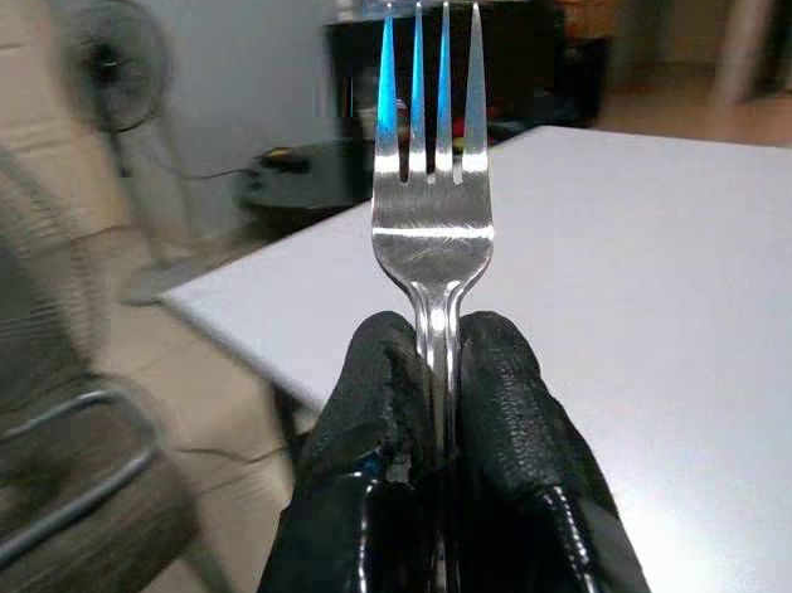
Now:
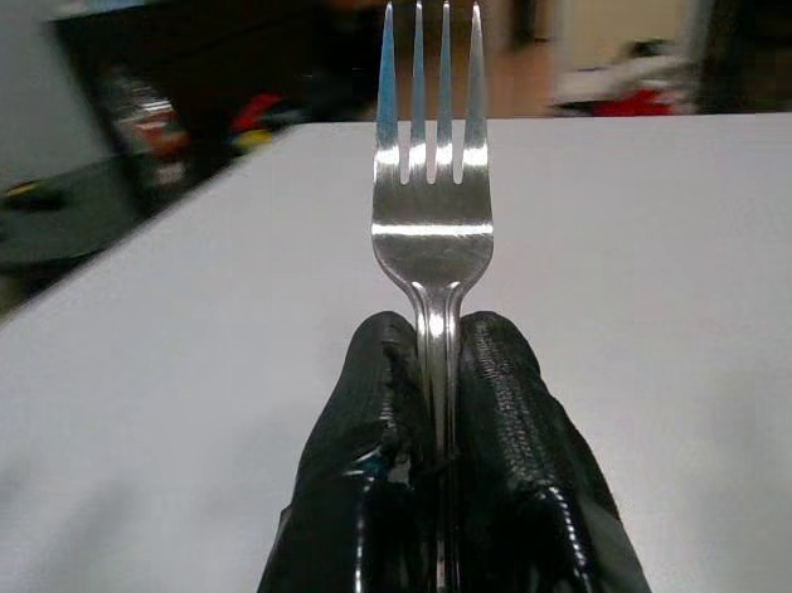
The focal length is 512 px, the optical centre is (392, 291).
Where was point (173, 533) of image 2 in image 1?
hidden
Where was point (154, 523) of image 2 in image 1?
hidden
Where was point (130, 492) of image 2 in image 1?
hidden
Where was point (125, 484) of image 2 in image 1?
hidden
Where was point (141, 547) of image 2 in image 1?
hidden
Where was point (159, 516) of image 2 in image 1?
hidden
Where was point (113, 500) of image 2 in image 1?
hidden
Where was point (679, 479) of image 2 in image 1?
out of view
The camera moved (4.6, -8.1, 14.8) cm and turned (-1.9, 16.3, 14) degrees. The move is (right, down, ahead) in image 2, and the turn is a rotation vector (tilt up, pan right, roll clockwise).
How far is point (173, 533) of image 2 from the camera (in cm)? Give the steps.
In image 1: hidden, so can't triangulate
Depth by eye: about 21.2 cm
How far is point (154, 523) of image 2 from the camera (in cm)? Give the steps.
In image 1: hidden, so can't triangulate
Depth by eye: about 21.7 cm
